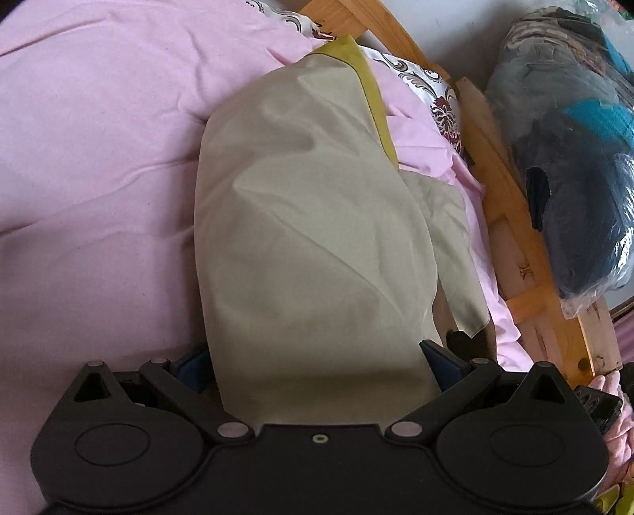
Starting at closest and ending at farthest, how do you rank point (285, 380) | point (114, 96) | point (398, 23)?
1. point (285, 380)
2. point (114, 96)
3. point (398, 23)

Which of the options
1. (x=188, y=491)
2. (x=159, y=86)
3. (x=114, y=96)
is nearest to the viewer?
(x=188, y=491)

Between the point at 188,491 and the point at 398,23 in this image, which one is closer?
the point at 188,491

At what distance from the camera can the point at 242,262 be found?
0.113 metres

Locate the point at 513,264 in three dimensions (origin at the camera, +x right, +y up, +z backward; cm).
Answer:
(35.4, 1.5, -46.6)

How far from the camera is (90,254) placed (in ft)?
0.320

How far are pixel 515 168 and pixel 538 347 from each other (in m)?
0.329

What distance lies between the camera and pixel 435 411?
0.215 feet

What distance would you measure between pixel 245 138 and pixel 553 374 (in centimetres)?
16.5

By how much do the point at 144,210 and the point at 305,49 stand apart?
32.4 cm

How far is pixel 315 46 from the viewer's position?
327 mm

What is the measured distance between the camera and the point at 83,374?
0.070 m

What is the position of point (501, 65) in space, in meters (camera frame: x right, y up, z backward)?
(0.369, 0.425, -0.412)

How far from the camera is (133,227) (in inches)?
4.69

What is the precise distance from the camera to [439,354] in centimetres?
11.1

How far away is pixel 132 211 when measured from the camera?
121mm

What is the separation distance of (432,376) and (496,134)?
0.590m

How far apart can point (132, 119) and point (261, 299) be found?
0.141 meters

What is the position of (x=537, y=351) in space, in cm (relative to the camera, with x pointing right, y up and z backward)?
(38.9, -14.3, -41.8)

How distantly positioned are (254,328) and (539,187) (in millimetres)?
478

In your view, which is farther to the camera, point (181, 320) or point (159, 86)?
point (159, 86)

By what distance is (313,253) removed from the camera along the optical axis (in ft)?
0.380

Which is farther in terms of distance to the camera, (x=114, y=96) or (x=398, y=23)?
(x=398, y=23)
